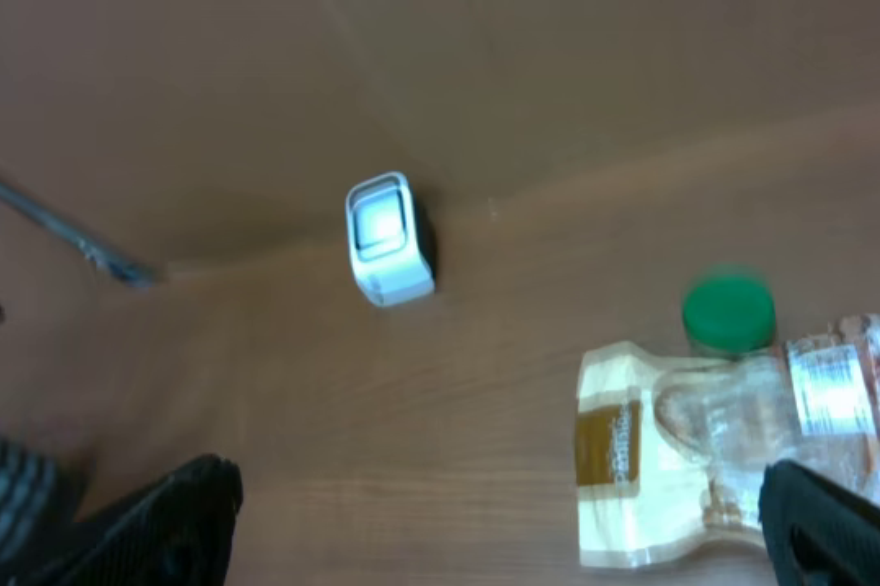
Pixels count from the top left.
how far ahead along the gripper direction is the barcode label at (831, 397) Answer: Roughly 20cm.
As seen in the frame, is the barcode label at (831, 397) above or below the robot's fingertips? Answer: In the frame, the barcode label at (831, 397) is above the robot's fingertips.
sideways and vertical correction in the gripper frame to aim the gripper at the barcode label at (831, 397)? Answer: You'd move 20cm right and 13cm down.
